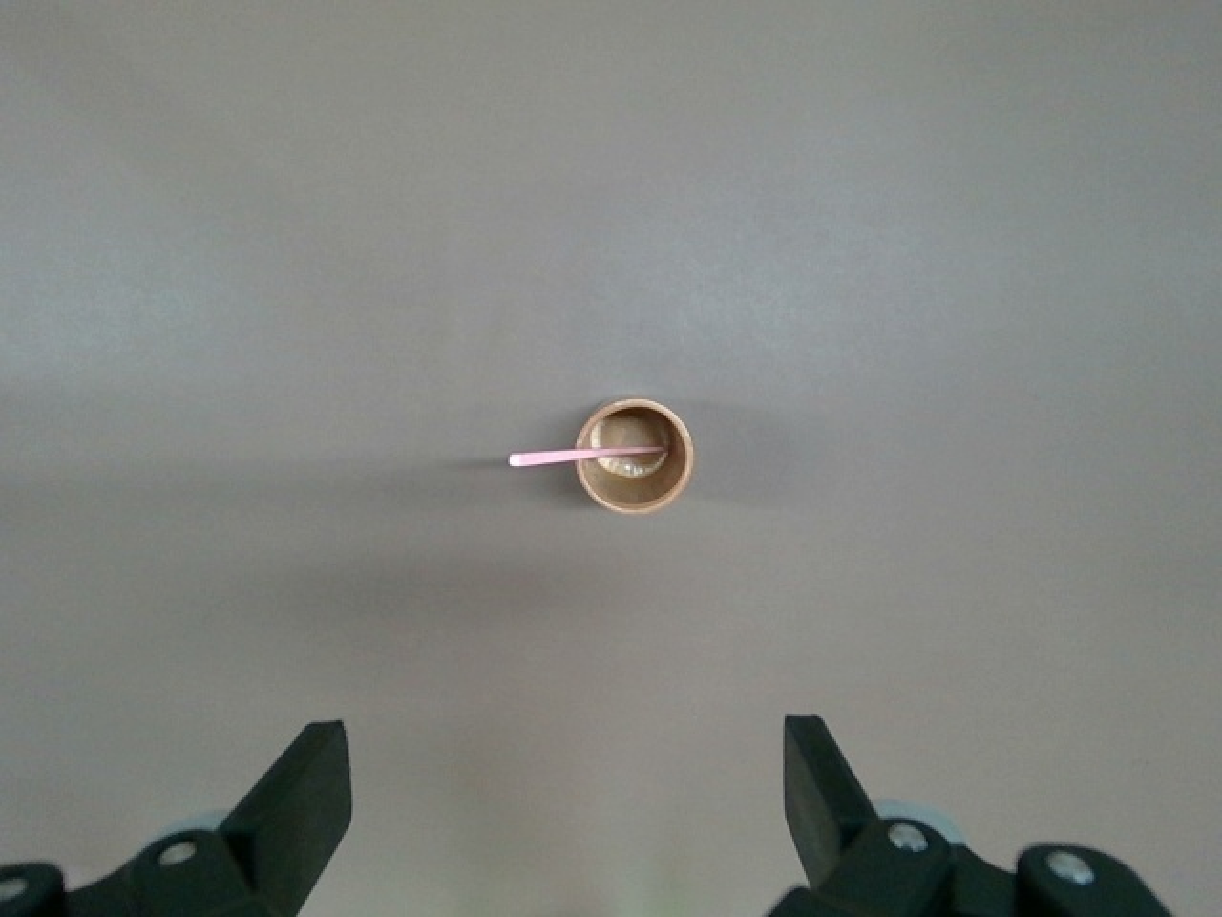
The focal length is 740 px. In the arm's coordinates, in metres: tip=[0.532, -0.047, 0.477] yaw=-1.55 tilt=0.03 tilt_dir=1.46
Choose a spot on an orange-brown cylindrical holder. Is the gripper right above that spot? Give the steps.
Orange-brown cylindrical holder: pixel (636, 501)
Going straight down, the gripper lands at: (612, 473)
Gap right in the picture ≈ 0.019 m
Gap up in the picture ≈ -0.018 m
Picture right, in the arm's axes = (cos(yaw), sin(yaw)) = (cos(-1.55), sin(-1.55)) = (0.021, -1.000)
Picture up, in the arm's axes = (-sin(yaw), cos(yaw)) = (1.000, 0.021)
Move = gap right × picture right + gap up × picture up = 0.019 × (0.021, -1.000) + (-0.018) × (1.000, 0.021) = (-0.018, -0.019) m
Goal = tip + move = (0.532, -0.047) + (-0.018, -0.019) = (0.514, -0.066) m
Distance to move = √((-0.018)² + (-0.019)²) = 0.026 m
Lined up (within 0.02 m)? 0.026 ≥ 0.02, so no
